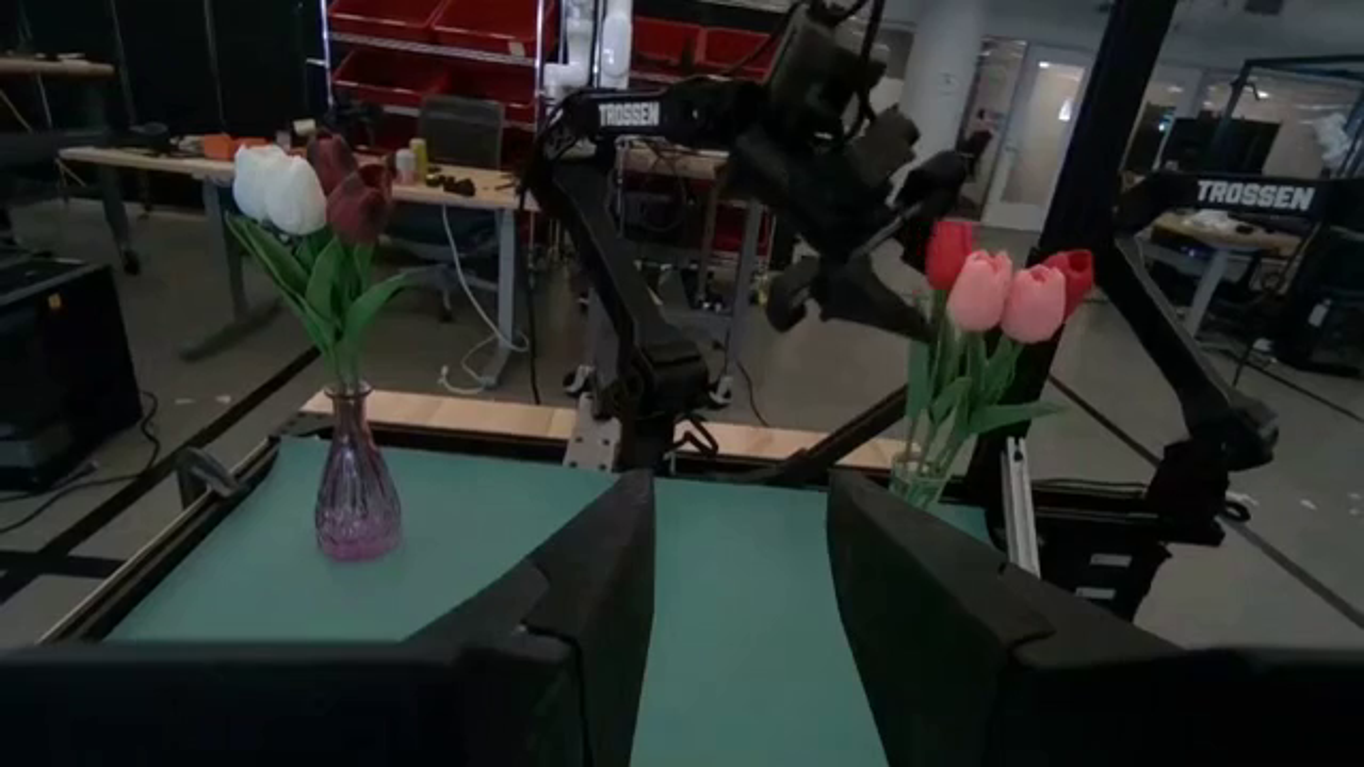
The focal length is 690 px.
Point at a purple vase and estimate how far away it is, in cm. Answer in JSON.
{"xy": [356, 514], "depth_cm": 56.5}
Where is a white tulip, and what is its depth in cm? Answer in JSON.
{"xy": [295, 201], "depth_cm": 41.9}
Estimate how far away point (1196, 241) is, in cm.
460.5
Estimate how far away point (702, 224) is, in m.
3.492
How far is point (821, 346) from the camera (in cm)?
385.5
